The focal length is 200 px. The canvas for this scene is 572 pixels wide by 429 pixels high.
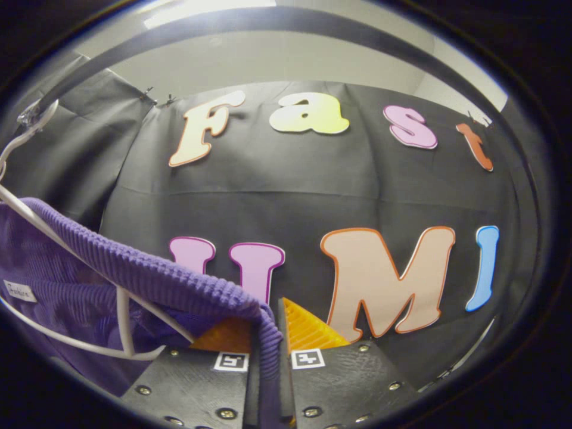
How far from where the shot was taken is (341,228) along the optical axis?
0.41 m

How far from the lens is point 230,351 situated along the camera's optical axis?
6.6cm

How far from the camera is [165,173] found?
53.9 centimetres

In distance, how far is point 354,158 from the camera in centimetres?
46.5

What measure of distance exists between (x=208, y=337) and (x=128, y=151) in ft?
2.79

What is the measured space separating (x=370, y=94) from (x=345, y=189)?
55.8 centimetres

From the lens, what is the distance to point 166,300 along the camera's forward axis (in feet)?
0.29

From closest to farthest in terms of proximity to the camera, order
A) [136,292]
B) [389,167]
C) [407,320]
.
[136,292], [407,320], [389,167]

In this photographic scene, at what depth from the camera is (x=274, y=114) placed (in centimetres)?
55.5

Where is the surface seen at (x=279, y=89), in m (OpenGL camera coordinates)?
(-0.009, 0.574, -0.616)

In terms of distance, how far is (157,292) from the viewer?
3.43 inches

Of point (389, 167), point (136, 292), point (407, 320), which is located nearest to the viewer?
point (136, 292)

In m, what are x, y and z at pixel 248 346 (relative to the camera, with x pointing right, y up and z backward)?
(-0.017, -0.075, -0.073)

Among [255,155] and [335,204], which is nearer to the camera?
[335,204]

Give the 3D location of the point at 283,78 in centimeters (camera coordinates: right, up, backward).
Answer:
(1.4, 77.2, -72.6)

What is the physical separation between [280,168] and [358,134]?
26.8 cm

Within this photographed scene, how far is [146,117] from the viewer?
2.077ft

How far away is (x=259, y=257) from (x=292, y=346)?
1.147ft

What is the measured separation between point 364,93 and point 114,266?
0.90 meters

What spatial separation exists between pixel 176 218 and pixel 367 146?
1.952ft

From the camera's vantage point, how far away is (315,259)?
1.311 feet

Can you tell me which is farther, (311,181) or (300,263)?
(311,181)

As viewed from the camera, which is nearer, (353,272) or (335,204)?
(353,272)
